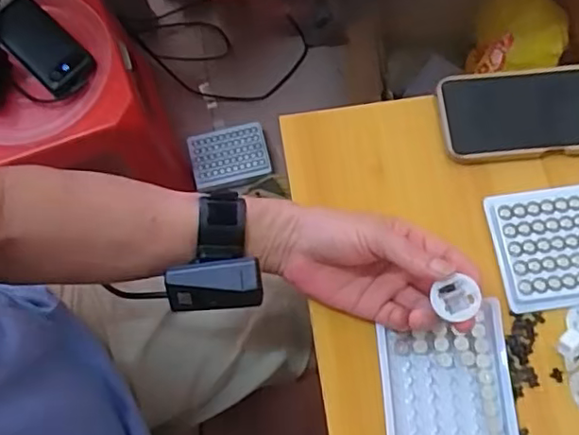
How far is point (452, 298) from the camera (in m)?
0.414
